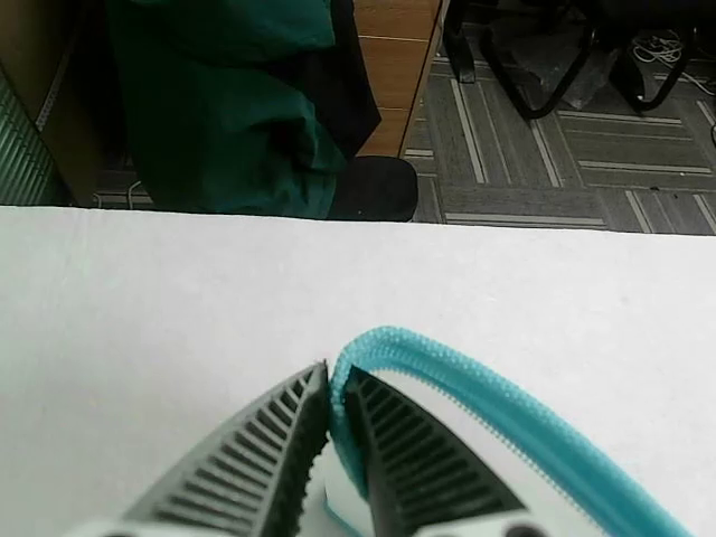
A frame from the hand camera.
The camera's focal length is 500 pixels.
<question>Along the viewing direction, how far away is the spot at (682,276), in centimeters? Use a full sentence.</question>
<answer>The z-distance from the camera to the spot at (682,276) is 37.8 centimeters.</answer>
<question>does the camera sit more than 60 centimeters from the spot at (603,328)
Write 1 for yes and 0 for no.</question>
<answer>0</answer>
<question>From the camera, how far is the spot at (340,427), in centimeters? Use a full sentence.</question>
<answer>Measured from the camera, the spot at (340,427) is 12.4 centimeters away.</answer>
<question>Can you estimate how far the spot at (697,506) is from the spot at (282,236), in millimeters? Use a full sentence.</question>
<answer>The real-world distance between the spot at (282,236) and the spot at (697,506) is approximately 308 millimeters.</answer>
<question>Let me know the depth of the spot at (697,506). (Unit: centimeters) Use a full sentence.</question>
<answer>The spot at (697,506) is at a depth of 30.3 centimeters.</answer>
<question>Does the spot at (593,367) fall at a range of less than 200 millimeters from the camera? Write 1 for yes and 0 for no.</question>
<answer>0</answer>
